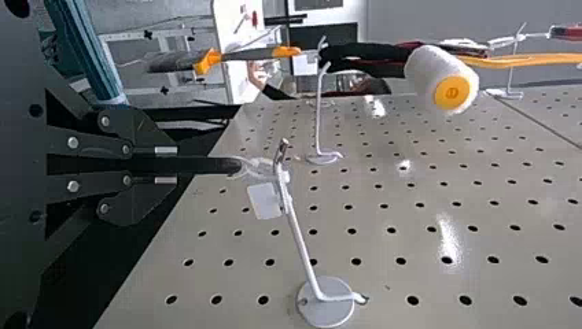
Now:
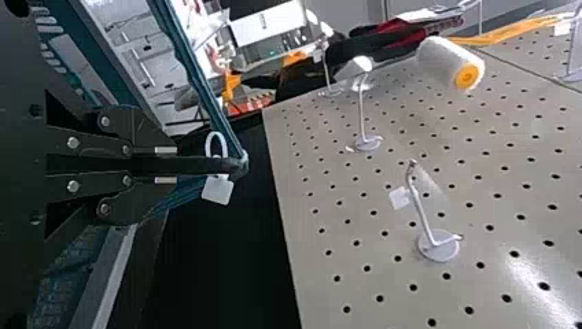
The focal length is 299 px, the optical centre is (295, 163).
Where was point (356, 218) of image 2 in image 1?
[250, 233]
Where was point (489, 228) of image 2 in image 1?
[412, 300]
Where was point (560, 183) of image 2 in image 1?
[544, 268]
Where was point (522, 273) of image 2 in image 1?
out of view
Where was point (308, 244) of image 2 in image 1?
[175, 246]
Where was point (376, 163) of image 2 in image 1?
[317, 180]
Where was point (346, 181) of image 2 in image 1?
hidden
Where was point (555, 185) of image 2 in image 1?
[536, 270]
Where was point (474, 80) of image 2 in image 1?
[462, 100]
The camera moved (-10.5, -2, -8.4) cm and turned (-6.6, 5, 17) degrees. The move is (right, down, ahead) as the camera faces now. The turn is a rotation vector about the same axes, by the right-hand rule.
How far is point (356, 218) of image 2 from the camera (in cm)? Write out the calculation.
Match in image 1: (250, 233)
Lens distortion: small
With the camera's turn undone = (250, 233) rotated by (6.6, -5, -17) degrees = (242, 212)
Parallax in x = 242 − 356 = -114 px
Pixels from centre = 242 − 295 = -53 px
Depth = (focal length × move right − pixels from centre × move ahead) / parallax = (299 × (-10.5) − (-53) × (-8.4)) / (-114) = (-3139.5 − 445.2) / (-114) = -3584.7 / (-114) = 31.4 cm
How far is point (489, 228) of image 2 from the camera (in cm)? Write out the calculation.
Match in image 1: (412, 300)
Lens distortion: small
With the camera's turn undone = (412, 300) rotated by (6.6, -5, -17) degrees = (407, 224)
Parallax in x = 407 − 489 = -82 px
Pixels from centre = 407 − 295 = 112 px
Depth = (focal length × move right − pixels from centre × move ahead) / parallax = (299 × (-10.5) − 112 × (-8.4)) / (-82) = (-3139.5 − (-940.8)) / (-82) = -2198.7 / (-82) = 26.8 cm
